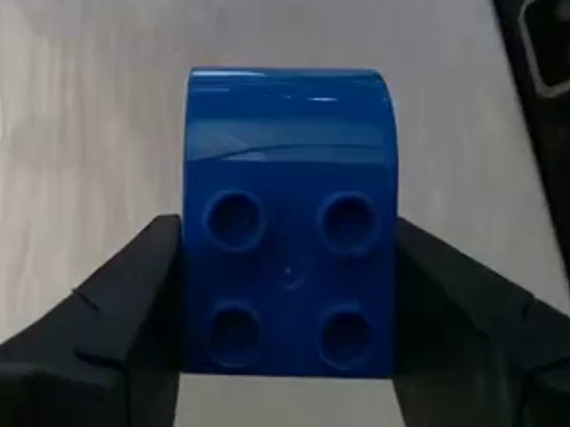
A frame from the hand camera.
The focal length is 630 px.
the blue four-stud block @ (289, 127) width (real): 2.9 centimeters
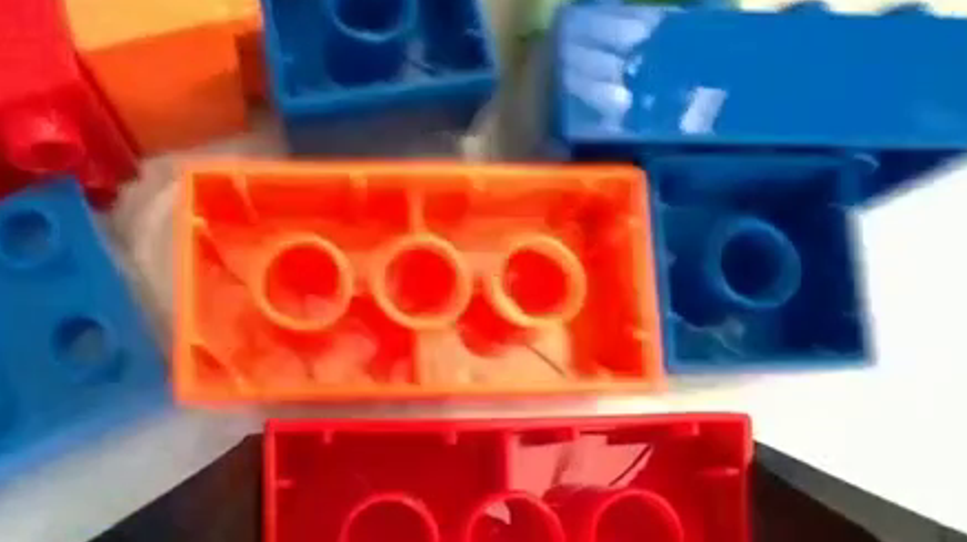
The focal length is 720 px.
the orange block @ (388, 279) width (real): 2.6 centimeters
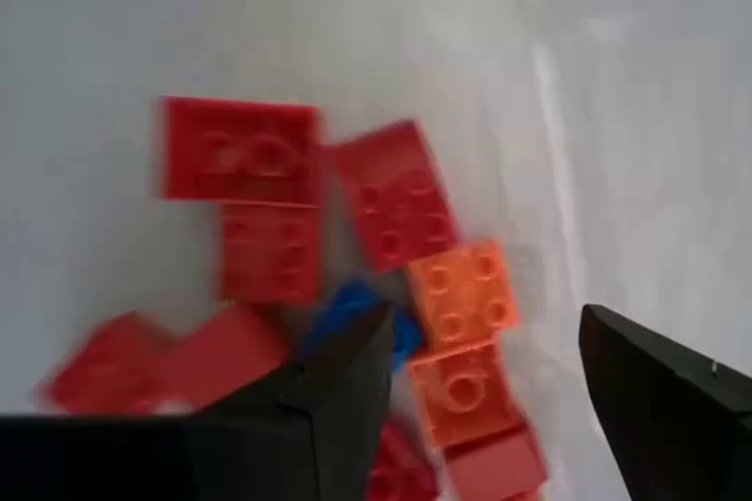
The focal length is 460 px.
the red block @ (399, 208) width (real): 3.1 centimeters
